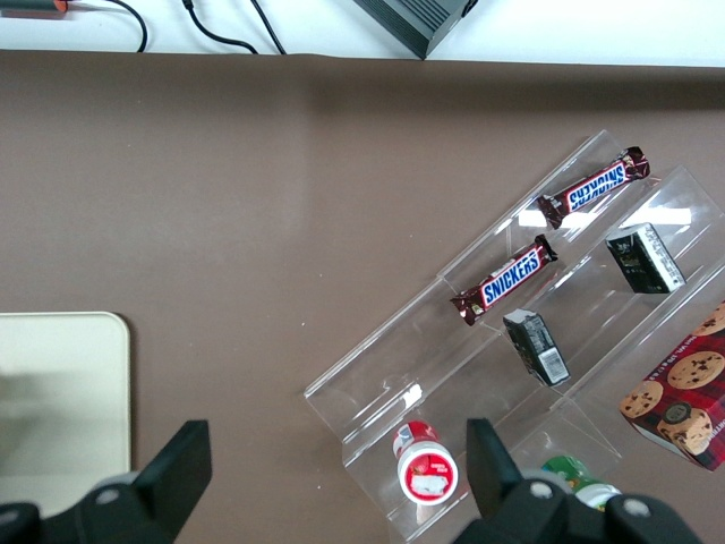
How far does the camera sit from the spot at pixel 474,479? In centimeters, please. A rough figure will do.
About 14cm.

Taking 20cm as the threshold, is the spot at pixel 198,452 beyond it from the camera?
No.

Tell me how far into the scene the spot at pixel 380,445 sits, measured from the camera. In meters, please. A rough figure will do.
About 0.54m.

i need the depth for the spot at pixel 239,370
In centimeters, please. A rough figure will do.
About 58cm.

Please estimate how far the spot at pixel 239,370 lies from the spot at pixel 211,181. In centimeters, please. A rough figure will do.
About 25cm.

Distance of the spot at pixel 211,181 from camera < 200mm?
No.

